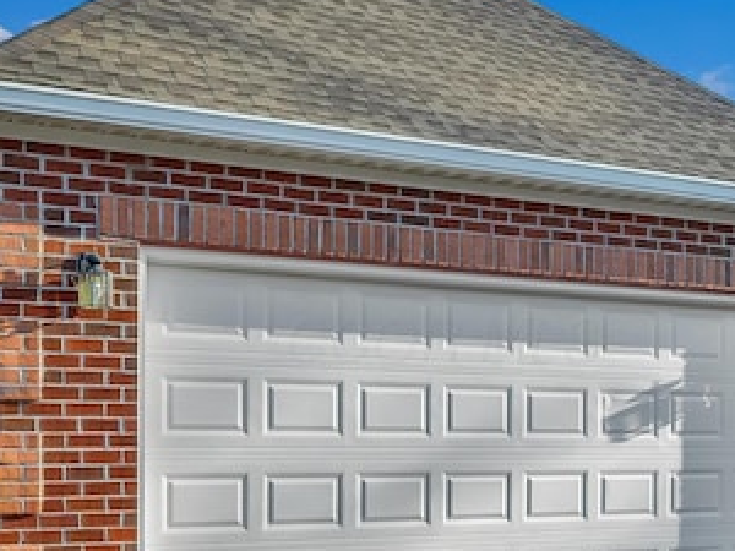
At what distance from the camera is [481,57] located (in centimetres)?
841

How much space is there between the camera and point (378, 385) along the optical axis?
266 inches

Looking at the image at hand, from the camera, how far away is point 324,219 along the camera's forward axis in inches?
255

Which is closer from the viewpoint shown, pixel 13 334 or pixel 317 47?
pixel 13 334

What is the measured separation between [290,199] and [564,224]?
1.91 m

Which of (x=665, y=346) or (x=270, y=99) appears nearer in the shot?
(x=270, y=99)

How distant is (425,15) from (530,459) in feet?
12.2

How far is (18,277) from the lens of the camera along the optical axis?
5.74 m

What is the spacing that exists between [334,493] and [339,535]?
0.84 feet

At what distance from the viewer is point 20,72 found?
5.85 metres

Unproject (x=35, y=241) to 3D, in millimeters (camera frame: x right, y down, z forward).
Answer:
(-1718, -173, 5819)

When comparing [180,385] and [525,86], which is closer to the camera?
[180,385]

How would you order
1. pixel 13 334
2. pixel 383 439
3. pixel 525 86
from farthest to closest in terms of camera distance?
1. pixel 525 86
2. pixel 383 439
3. pixel 13 334

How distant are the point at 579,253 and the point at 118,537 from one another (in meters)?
3.42

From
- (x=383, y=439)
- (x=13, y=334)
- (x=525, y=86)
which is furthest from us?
(x=525, y=86)

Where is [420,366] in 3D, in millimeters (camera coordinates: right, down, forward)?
(337, 576, 6874)

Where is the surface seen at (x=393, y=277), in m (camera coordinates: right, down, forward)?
(0.16, 0.02, 6.77)

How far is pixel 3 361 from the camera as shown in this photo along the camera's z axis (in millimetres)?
5674

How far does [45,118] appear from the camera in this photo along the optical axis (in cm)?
572

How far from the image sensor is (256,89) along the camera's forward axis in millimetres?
6547

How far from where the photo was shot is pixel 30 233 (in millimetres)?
5811

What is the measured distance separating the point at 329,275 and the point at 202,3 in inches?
88.2

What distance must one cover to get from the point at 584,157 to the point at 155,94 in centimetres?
278
